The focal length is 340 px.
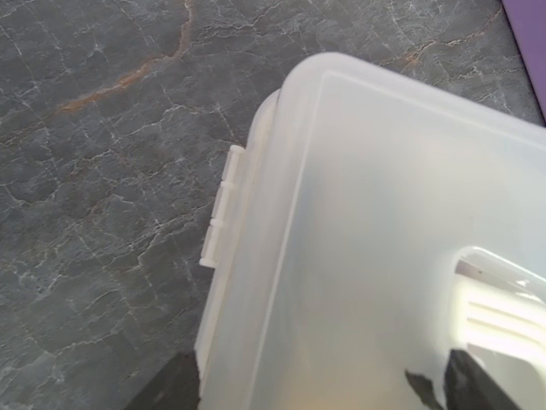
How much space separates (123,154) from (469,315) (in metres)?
0.199

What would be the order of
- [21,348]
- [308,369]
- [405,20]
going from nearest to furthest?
[308,369], [21,348], [405,20]

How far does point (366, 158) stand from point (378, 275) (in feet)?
0.110

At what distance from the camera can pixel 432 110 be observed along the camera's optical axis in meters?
0.109

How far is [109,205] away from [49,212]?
1.21 inches

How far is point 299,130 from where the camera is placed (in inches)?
4.09

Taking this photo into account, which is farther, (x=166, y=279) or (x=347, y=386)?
(x=166, y=279)

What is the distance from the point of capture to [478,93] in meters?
0.255

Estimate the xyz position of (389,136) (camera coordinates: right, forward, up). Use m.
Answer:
(0.038, 0.106, 0.021)

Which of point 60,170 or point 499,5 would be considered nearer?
point 60,170

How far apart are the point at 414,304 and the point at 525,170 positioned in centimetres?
5.8

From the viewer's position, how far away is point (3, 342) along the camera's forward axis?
204mm

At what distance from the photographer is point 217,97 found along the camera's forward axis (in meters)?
0.230

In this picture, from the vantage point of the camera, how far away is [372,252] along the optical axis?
103 millimetres

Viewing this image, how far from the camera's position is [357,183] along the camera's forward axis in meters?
0.104

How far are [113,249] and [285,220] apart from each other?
0.486 ft

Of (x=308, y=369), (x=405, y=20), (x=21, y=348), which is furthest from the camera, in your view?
(x=405, y=20)

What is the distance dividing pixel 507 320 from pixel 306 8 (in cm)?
22.6

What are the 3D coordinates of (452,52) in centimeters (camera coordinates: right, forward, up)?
(14.5, 25.6, 11.5)

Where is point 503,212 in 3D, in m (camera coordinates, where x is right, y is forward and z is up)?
(0.076, 0.106, -0.002)

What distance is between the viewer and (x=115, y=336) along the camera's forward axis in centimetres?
21.0

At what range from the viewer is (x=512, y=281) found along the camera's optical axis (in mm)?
105

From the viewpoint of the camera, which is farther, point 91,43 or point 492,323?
point 91,43
